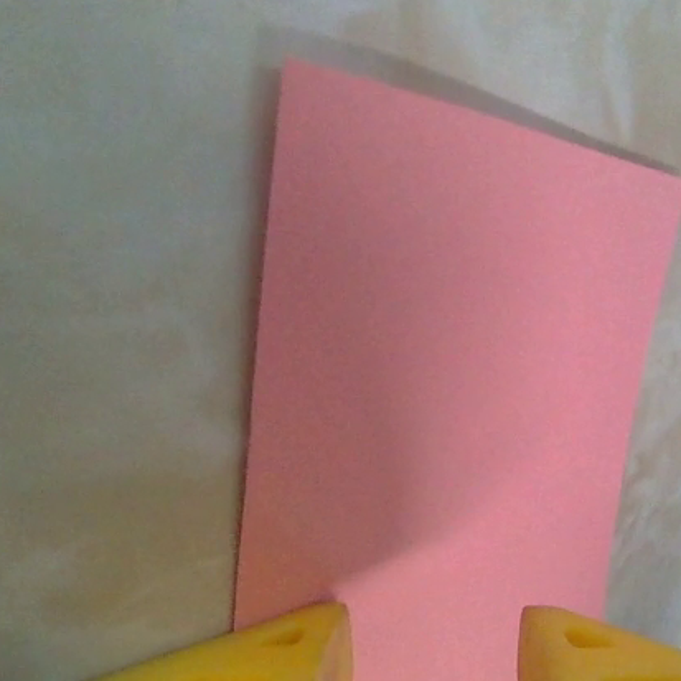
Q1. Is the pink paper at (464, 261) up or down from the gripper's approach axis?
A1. You'd move up.

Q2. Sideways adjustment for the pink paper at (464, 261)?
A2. Best guess: 4 millimetres right.

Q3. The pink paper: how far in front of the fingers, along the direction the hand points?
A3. 20 millimetres more.

